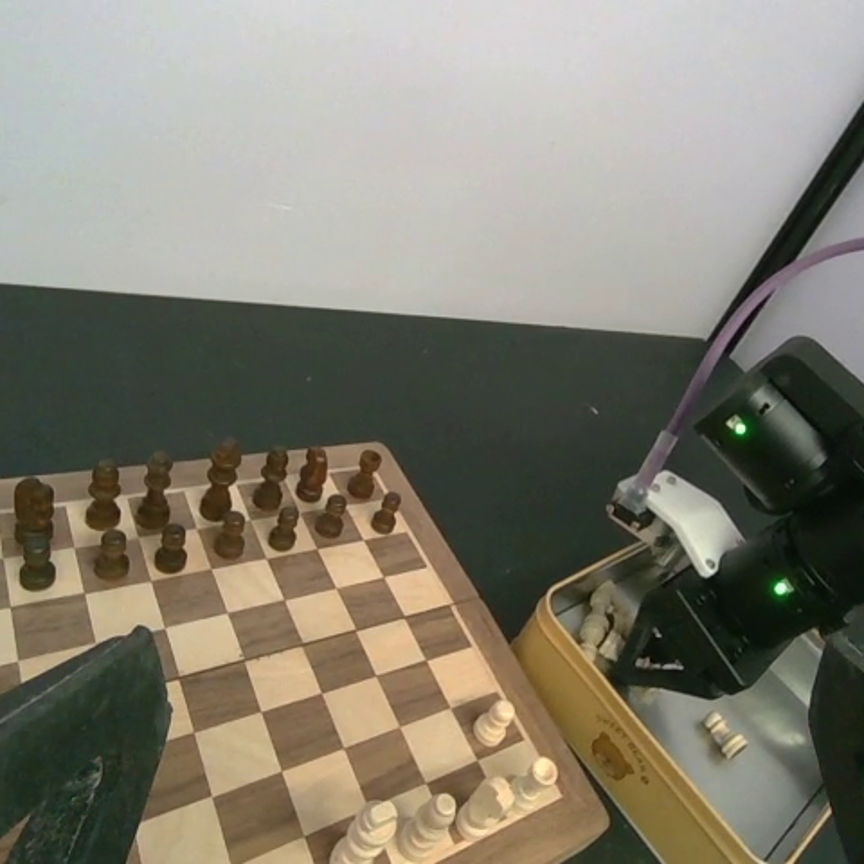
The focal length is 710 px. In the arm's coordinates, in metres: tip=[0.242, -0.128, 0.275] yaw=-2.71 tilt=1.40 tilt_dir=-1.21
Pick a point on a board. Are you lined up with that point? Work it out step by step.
Board: at (333, 666)
Spot straight below the gripper: below the image
Error right in the image ≈ 0.005 m
Error up in the image ≈ 0.163 m
Image right, in the arm's axes = (cos(yaw), sin(yaw)) = (cos(-2.71), sin(-2.71)) = (-0.908, -0.418)
Image up, in the arm's axes = (-sin(yaw), cos(yaw)) = (0.418, -0.908)
Move = error right * image right + error up * image up = 0.005 * (-0.908, -0.418) + 0.163 * (0.418, -0.908) = (0.064, -0.150) m
Goal = tip + move = (0.242, -0.128) + (0.064, -0.150) = (0.306, -0.278) m
Distance to move = sqrt(0.064^2 + (-0.150)^2) = 0.163 m
Lined up (within 0.02 m)? 0.163 >= 0.02, so no
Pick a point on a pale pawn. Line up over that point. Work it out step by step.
Pale pawn: at (490, 728)
Spot straight below the gripper: below the image
Error right in the image ≈ 0.088 m
Error up in the image ≈ 0.142 m
Image right, in the arm's axes = (cos(yaw), sin(yaw)) = (cos(-2.71), sin(-2.71)) = (-0.908, -0.418)
Image up, in the arm's axes = (-sin(yaw), cos(yaw)) = (0.418, -0.908)
Move = error right * image right + error up * image up = 0.088 * (-0.908, -0.418) + 0.142 * (0.418, -0.908) = (-0.021, -0.166) m
Goal = tip + move = (0.242, -0.128) + (-0.021, -0.166) = (0.221, -0.294) m
Distance to move = sqrt((-0.021)^2 + (-0.166)^2) = 0.167 m
Lined up already (within 0.02 m)? 0.167 >= 0.02, so no
